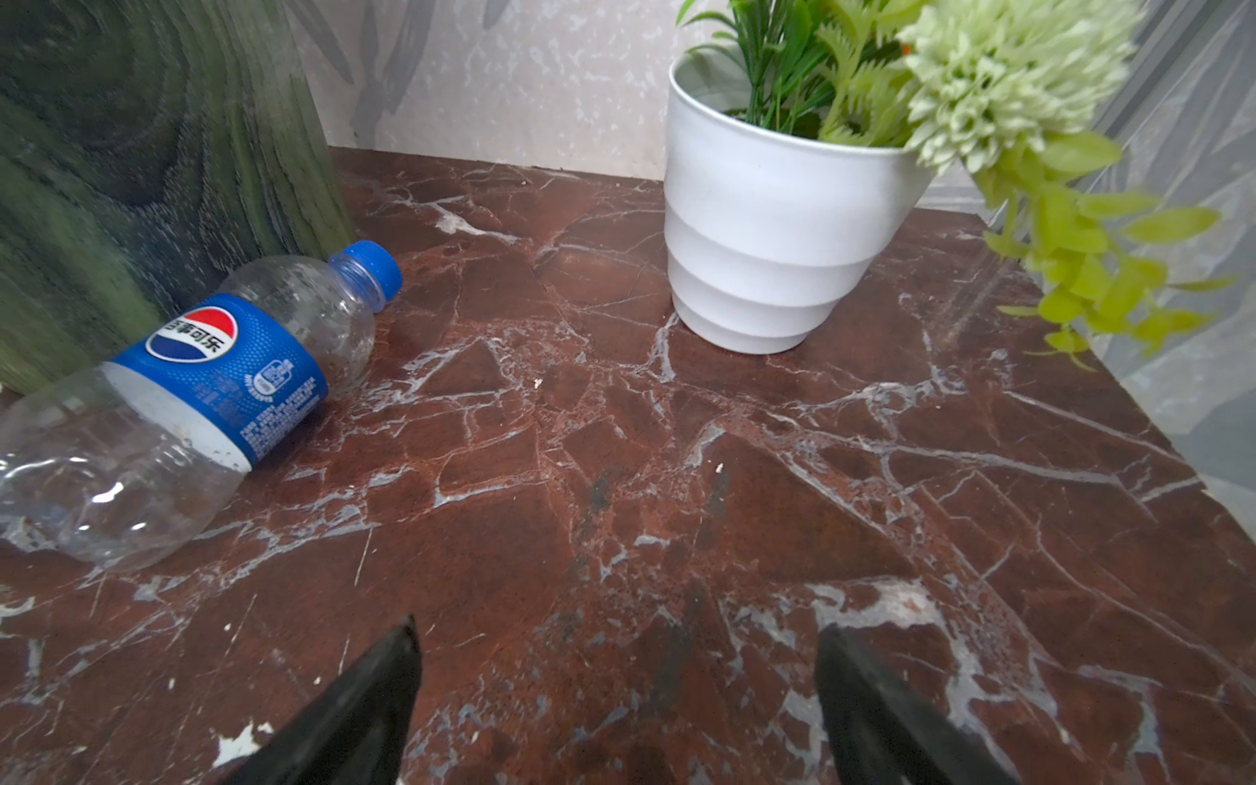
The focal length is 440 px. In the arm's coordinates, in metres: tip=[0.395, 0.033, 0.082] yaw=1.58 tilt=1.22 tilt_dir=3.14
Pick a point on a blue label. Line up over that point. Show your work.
Blue label: pixel (224, 358)
Where the gripper would land: (595, 715)
Error right in the picture ≈ -0.141 m
Error up in the picture ≈ 0.094 m
Picture right, in the arm's axes = (cos(yaw), sin(yaw)) = (cos(1.58), sin(1.58)) = (-0.009, 1.000)
Picture up, in the arm's axes = (-sin(yaw), cos(yaw)) = (-1.000, -0.009)
Move = error right · picture right + error up · picture up = -0.141 · (-0.009, 1.000) + 0.094 · (-1.000, -0.009) = (-0.093, -0.142) m
Target = tip + move = (0.395, 0.033) + (-0.093, -0.142) = (0.302, -0.109) m
Length of the move = √((-0.093)² + (-0.142)²) = 0.170 m
Already lined up (within 0.02 m)? 0.170 ≥ 0.02, so no
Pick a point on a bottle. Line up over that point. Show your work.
Bottle: pixel (133, 448)
Where the gripper would land: (595, 715)
Error right in the picture ≈ -0.153 m
Error up in the picture ≈ 0.059 m
Picture right, in the arm's axes = (cos(yaw), sin(yaw)) = (cos(1.58), sin(1.58)) = (-0.009, 1.000)
Picture up, in the arm's axes = (-sin(yaw), cos(yaw)) = (-1.000, -0.009)
Move = error right · picture right + error up · picture up = -0.153 · (-0.009, 1.000) + 0.059 · (-1.000, -0.009) = (-0.058, -0.154) m
Target = tip + move = (0.395, 0.033) + (-0.058, -0.154) = (0.337, -0.121) m
Length of the move = √((-0.058)² + (-0.154)²) = 0.165 m
Already lined up (within 0.02 m)? 0.165 ≥ 0.02, so no
